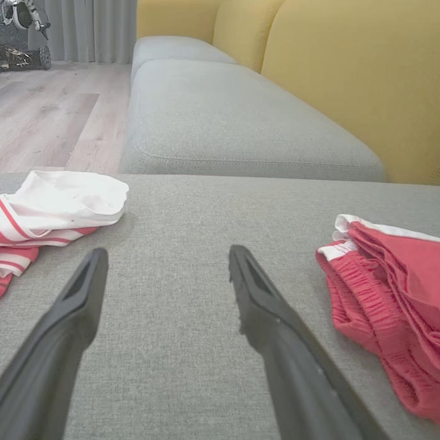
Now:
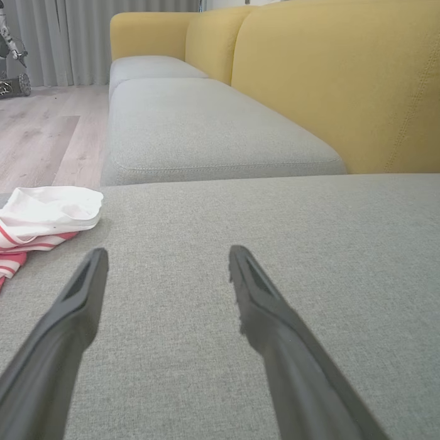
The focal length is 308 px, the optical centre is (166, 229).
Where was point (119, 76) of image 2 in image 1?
[143, 55]
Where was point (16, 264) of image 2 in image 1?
[26, 260]
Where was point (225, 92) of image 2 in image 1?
[256, 81]
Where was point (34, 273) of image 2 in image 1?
[46, 272]
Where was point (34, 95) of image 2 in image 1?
[54, 69]
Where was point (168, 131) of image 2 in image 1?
[196, 118]
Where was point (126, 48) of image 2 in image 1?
[152, 26]
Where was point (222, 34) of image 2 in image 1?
[257, 19]
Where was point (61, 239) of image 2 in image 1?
[78, 234]
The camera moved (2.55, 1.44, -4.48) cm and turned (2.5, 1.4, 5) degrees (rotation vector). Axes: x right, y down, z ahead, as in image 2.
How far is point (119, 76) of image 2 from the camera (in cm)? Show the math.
Match in image 1: (143, 55)
Lens distortion: small
Without the rotation = (143, 55) rotated by (-2.5, -1.4, -5) degrees = (122, 75)
Shift in x = 122 - 119 = 3 px, too small to triangulate
Depth by eye ≈ 176.3 cm
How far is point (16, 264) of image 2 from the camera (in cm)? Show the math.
Match in image 1: (26, 260)
Lens distortion: small
Without the rotation = (26, 260) rotated by (-2.5, -1.4, -5) degrees = (20, 287)
Shift in y = 287 - 264 = 23 px
Pixels from centre = 287 - 229 = 58 px
Depth = (focal length · move down - pixels from centre · move ahead) / shift = (308 · 1.44 - 58 · (-4.48)) / 23 = (443.52 - (-259.84)) / 23 = 703.36 / 23 = 30.6 cm
